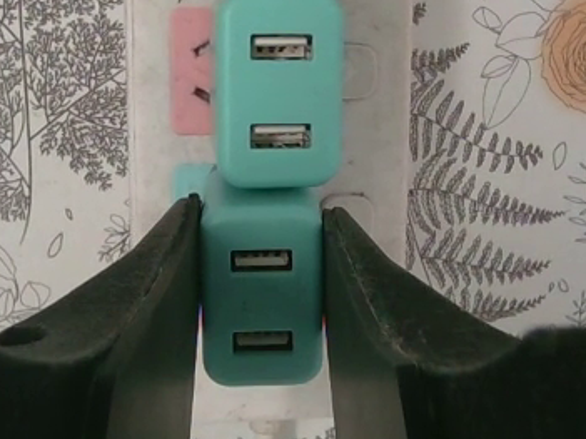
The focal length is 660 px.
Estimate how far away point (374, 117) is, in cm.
18.3
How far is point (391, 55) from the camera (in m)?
0.181
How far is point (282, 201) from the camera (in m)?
0.138
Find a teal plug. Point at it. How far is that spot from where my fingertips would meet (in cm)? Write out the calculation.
Where the fingertips would meet: pixel (264, 218), depth ~ 14.9 cm
Teal plug: pixel (262, 279), depth ~ 13.5 cm
Ahead = object depth - fingertip depth = 13.5 - 14.9 = -1.4 cm
Right of the fingertips ~ 0.0 cm
Down from the fingertips ~ 1.1 cm
Straight-line distance = sqrt(ahead**2 + right**2 + down**2) = sqrt((-1.4)**2 + 0.0**2 + 1.1**2) = 1.8 cm
